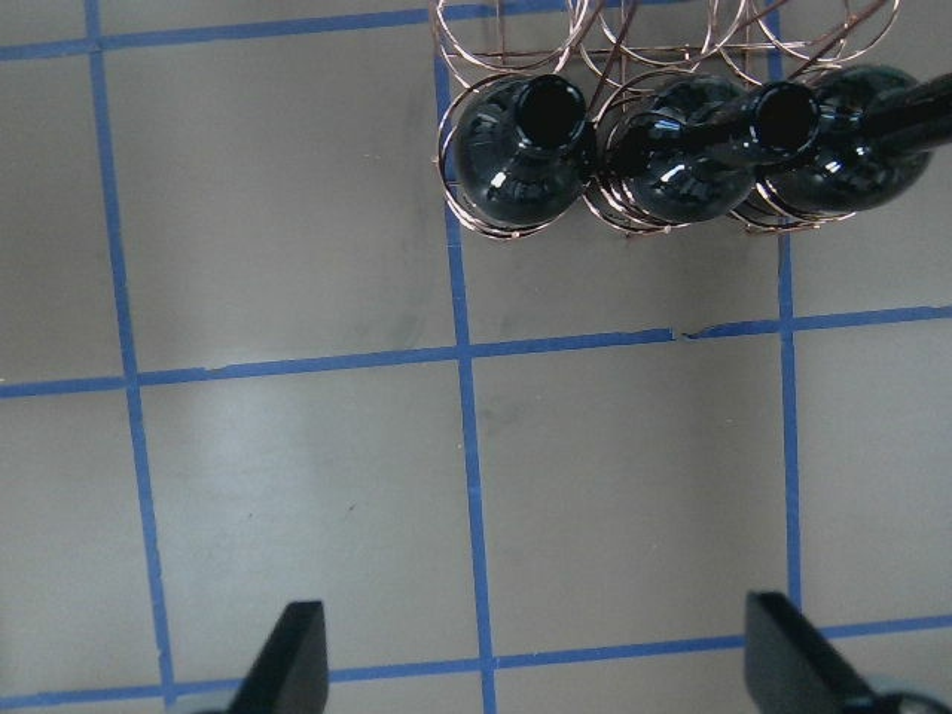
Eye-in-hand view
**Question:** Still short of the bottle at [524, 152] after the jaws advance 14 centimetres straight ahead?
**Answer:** no

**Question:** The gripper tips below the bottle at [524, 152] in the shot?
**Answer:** yes

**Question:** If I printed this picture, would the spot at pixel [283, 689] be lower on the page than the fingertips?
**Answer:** yes

